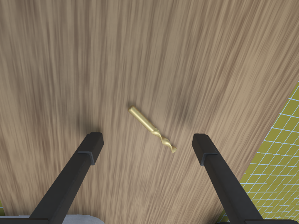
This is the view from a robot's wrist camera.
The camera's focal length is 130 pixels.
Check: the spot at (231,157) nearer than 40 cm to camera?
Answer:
Yes
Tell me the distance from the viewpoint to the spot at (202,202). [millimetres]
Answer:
176 mm
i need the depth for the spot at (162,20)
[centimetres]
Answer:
8.5 cm
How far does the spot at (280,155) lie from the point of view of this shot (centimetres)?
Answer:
17.3 cm
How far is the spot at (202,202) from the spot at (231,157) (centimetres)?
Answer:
7.8 cm
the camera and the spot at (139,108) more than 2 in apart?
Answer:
Yes
